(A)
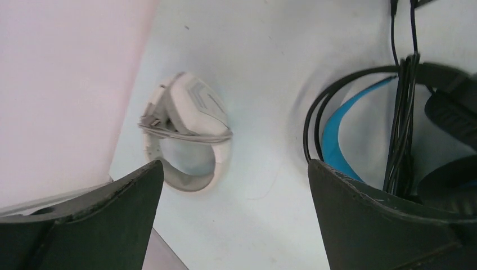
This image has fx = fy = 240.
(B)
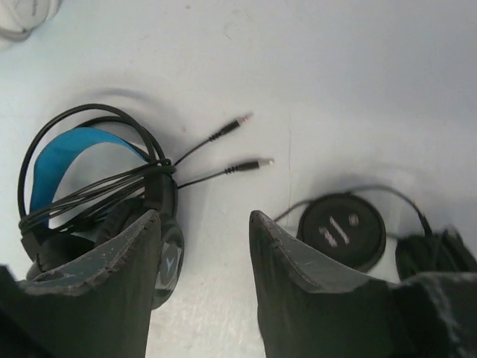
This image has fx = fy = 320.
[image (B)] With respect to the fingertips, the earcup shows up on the left side of the frame.
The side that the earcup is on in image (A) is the right.
